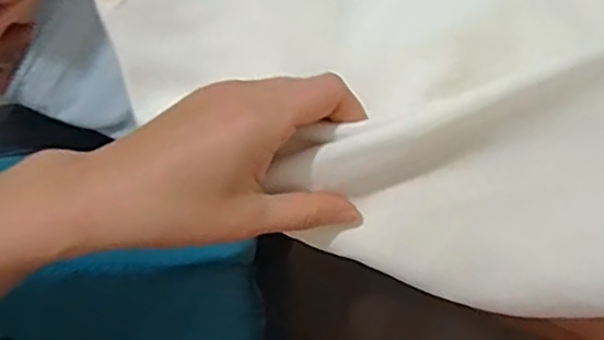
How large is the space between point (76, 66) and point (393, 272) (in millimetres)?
223

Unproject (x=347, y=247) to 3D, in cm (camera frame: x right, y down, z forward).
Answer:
(2.7, 4.2, 34.7)

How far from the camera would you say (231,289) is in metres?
0.456

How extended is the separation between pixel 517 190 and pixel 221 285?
0.710ft

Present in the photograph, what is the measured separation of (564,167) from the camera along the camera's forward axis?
1.094ft

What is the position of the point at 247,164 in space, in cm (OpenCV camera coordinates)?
(-2.2, -0.3, 29.7)

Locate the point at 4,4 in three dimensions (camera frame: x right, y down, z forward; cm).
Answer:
(-16.9, -9.8, 41.0)

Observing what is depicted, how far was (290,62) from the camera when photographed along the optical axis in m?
0.365

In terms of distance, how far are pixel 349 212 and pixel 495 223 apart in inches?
3.22

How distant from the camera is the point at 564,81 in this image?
31.7 cm

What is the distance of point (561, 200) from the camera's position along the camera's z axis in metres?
0.338

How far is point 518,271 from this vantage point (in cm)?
34.7

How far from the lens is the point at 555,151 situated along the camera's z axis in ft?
1.086

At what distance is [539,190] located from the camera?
0.337m

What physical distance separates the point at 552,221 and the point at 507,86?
0.084 m

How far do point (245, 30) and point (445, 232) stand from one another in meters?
0.159

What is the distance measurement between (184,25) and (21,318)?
0.665 ft

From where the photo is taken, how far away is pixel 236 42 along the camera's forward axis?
1.216 ft
